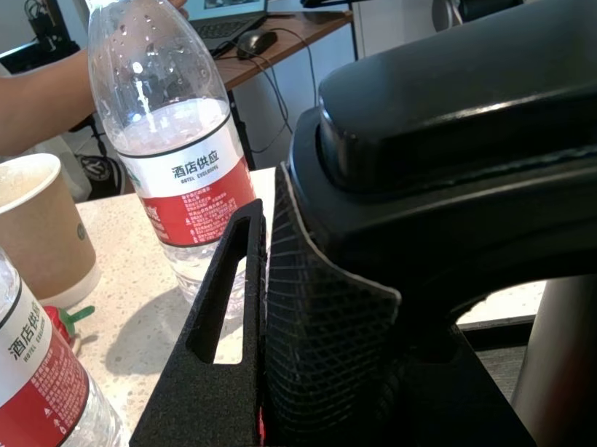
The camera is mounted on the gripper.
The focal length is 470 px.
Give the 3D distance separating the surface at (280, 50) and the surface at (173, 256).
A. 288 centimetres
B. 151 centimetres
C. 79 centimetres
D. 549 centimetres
C
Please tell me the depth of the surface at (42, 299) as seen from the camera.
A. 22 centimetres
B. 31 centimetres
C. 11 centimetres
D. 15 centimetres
B
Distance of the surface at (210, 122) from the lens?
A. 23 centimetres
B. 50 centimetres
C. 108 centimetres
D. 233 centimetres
A
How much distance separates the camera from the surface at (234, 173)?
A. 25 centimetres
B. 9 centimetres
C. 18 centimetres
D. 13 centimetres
A
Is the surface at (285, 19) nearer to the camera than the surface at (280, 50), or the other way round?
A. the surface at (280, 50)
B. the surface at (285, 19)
A
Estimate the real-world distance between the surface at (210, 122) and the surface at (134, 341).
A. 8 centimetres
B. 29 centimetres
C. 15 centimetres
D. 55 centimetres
C
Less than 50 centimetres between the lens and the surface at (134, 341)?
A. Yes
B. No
A
